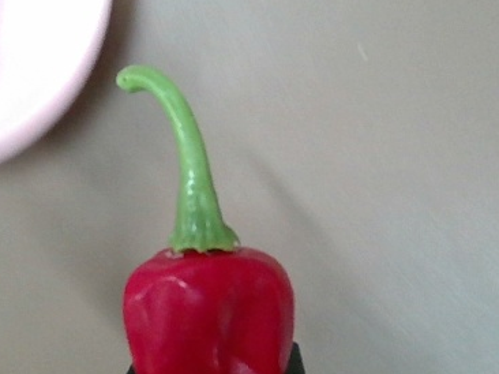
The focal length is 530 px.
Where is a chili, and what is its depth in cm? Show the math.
Position in the image: (209, 358)
Endpoints: (125, 291), (291, 287)
Size in the image = √((291 − 125)² + (291 − 287)²) = 166 px
True size ≈ 4.0 cm
Depth = focal length × true size / size in the image = 530 × 4.0 / 166 = 12.8 cm
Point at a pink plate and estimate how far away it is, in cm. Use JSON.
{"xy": [19, 36], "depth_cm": 26.2}
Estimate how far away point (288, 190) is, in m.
0.278
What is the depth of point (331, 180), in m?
0.276
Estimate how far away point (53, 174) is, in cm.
27.9
